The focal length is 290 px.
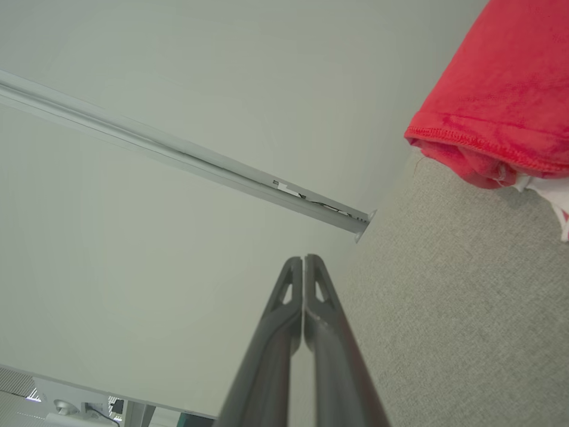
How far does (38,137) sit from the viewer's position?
711 mm

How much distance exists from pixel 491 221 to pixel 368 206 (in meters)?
0.552

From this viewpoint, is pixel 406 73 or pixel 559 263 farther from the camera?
pixel 406 73

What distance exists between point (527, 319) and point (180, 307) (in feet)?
3.075

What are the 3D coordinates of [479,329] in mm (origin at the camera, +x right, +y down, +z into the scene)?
(124, 74, 176)

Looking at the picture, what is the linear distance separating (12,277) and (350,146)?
0.954 metres

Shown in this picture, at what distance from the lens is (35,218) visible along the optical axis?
800 mm

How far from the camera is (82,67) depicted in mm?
646

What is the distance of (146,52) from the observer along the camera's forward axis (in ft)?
2.083

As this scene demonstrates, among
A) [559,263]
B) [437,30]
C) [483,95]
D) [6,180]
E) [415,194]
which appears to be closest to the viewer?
[559,263]

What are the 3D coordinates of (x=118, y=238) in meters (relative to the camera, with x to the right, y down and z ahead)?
(-0.462, 0.071, 0.831)

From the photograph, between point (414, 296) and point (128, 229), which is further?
point (128, 229)

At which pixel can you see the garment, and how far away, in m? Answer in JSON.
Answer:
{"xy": [549, 88], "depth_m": 0.133}

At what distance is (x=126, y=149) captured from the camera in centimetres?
72.7

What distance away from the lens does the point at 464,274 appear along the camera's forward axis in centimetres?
20.7

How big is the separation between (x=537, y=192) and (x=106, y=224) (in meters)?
0.906

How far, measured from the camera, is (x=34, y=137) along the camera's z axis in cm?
71.1

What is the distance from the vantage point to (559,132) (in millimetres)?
124
